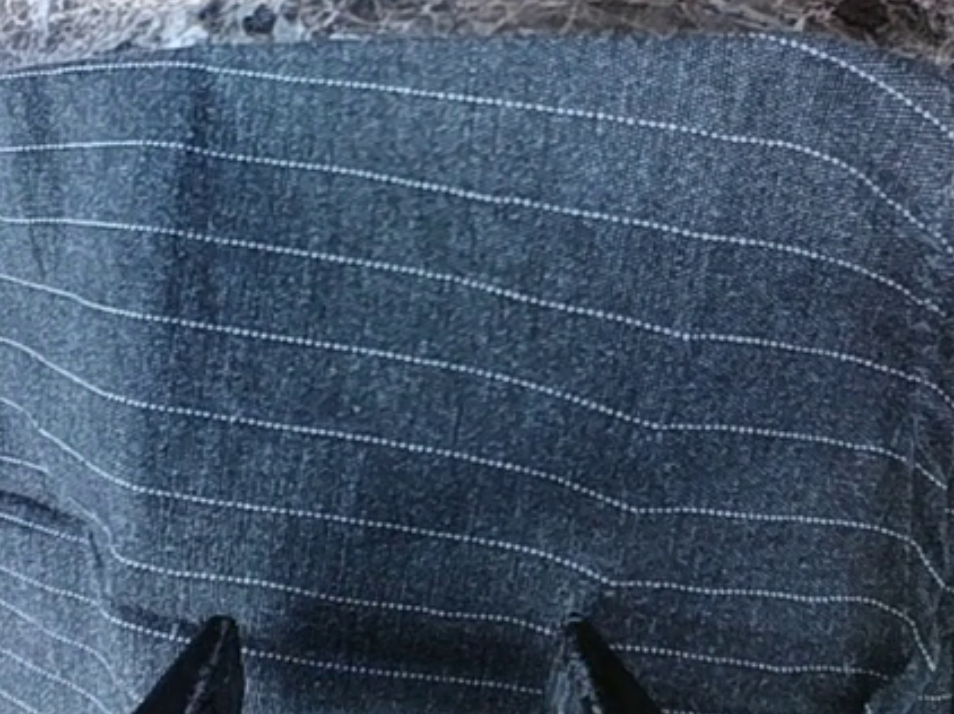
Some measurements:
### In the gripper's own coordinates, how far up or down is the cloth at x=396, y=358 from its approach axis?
29 millimeters up

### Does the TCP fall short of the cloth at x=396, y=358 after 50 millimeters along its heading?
nope

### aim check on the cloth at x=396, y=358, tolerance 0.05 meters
yep

